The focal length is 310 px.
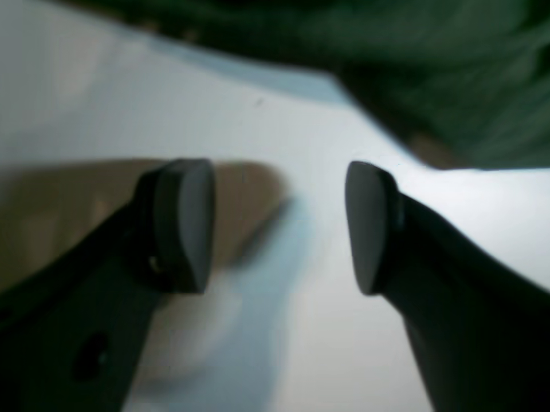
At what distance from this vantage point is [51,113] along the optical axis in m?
0.111

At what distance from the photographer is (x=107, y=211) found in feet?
0.392

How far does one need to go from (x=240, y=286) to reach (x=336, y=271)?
0.148ft

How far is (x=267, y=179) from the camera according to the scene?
13.3 cm

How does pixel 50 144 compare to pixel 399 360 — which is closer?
pixel 50 144

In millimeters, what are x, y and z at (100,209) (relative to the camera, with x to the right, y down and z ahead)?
(-66, 1, 119)

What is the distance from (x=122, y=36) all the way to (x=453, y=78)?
130 millimetres

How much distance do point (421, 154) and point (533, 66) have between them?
5.9 centimetres

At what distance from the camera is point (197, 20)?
0.366 ft

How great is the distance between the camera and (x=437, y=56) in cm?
12.4

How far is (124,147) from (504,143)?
16.3cm

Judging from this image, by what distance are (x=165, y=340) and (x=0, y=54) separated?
120mm

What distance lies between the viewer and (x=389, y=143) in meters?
0.144

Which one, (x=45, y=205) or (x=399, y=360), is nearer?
(x=45, y=205)

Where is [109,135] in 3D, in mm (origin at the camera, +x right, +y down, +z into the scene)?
(-61, -26, 116)

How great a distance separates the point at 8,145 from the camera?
0.109 meters

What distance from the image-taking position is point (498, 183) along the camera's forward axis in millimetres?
163

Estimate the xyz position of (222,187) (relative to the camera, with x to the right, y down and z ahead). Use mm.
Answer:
(-22, -7, 129)

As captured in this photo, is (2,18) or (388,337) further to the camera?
(388,337)

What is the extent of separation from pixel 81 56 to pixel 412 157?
141 millimetres

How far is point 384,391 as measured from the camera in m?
0.158
